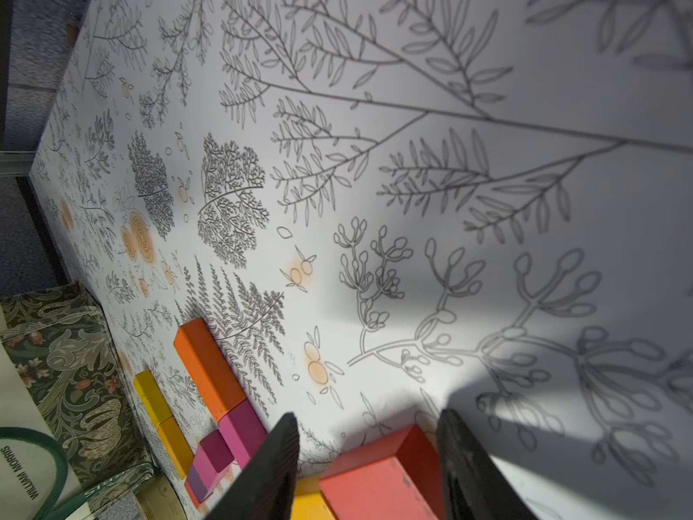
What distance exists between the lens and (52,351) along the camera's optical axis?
0.42 metres

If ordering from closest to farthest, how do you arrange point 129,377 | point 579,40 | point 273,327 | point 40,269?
point 579,40, point 273,327, point 129,377, point 40,269

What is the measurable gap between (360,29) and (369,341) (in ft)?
0.30

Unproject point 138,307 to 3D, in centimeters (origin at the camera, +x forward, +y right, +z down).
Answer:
(30.5, -20.6, 4.4)

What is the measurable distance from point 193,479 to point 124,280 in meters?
0.20

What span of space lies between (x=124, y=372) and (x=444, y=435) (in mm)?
550

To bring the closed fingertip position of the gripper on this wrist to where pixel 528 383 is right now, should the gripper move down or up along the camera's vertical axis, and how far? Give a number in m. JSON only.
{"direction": "up", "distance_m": 0.021}

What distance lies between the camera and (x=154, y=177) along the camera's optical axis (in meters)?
0.20

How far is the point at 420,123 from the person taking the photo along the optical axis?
75 millimetres

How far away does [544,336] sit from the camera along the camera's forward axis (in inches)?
2.70

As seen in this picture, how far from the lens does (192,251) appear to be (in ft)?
0.62

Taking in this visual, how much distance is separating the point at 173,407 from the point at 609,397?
38.3 cm

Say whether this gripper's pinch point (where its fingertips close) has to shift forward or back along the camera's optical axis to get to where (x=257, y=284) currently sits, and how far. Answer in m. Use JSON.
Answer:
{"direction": "forward", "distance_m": 0.055}

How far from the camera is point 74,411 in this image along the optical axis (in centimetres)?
44.5

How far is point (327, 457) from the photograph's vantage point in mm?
150

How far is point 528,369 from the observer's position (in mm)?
73

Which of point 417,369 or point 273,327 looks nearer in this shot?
point 417,369

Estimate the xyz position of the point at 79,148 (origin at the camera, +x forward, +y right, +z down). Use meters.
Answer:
(0.286, -0.245, -0.096)

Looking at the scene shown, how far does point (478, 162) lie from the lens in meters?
0.07

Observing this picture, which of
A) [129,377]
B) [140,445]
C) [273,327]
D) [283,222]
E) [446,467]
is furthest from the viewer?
[140,445]

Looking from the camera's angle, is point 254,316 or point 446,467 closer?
point 446,467

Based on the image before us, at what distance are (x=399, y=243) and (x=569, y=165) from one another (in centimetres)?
4.5

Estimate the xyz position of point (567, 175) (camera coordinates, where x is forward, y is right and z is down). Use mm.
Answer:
(58, 46, -17)

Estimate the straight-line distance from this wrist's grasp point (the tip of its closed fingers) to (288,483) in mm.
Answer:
27

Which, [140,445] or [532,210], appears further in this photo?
[140,445]

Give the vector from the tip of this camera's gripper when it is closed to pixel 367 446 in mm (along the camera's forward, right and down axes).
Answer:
(26, 2, 21)

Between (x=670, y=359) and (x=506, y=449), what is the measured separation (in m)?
0.05
